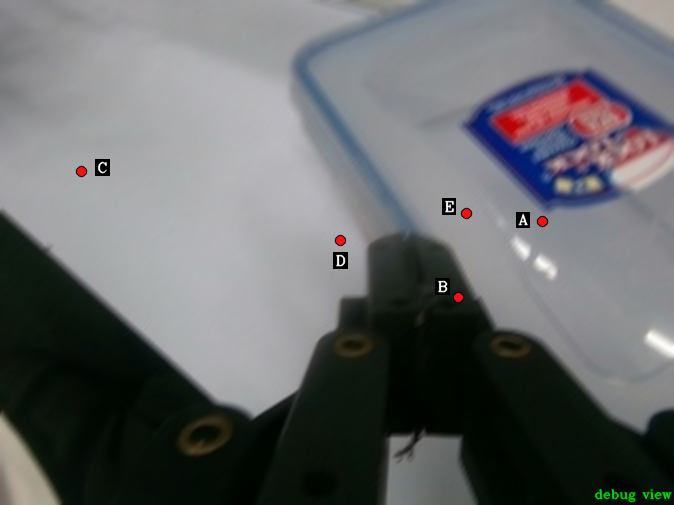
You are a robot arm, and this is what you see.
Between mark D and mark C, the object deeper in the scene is mark C.
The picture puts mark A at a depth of seven inches.
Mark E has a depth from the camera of seven inches.
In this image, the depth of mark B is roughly three inches.
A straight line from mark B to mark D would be five inches long.
